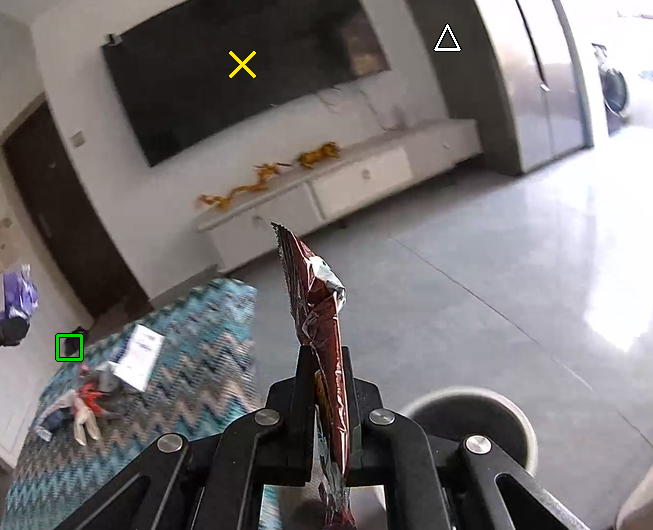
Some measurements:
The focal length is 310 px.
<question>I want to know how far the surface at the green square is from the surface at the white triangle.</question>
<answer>about 3.60m</answer>
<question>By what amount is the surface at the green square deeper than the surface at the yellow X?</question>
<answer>about 0.45m</answer>
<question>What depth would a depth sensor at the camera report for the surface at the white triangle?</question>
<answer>about 1.46m</answer>
